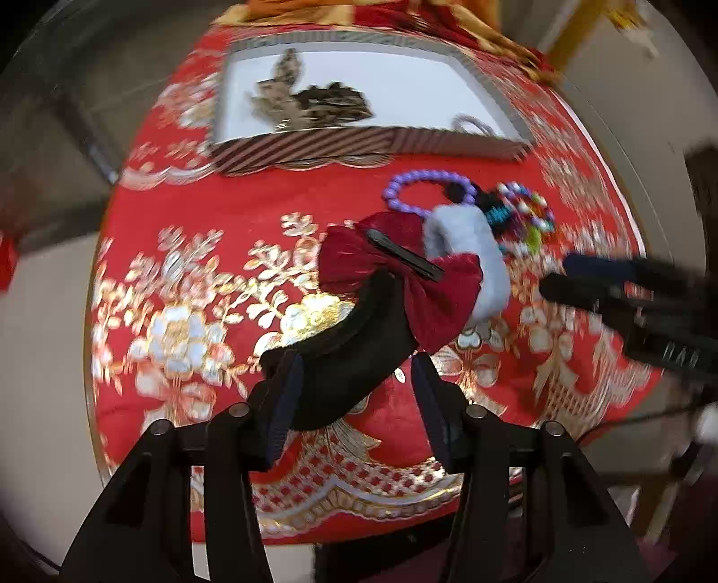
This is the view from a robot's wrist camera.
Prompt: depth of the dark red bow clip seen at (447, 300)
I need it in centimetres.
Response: Roughly 14.8 cm.

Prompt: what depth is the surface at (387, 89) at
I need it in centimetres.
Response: About 25.6 cm from the camera.

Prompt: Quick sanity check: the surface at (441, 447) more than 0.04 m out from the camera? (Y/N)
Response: Y.

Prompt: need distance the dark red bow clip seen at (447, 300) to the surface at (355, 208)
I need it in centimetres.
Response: Best guess: 10.4 cm.

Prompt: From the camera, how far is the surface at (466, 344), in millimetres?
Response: I'd estimate 190 mm.

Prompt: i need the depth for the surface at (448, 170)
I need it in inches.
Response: 9.2 in.

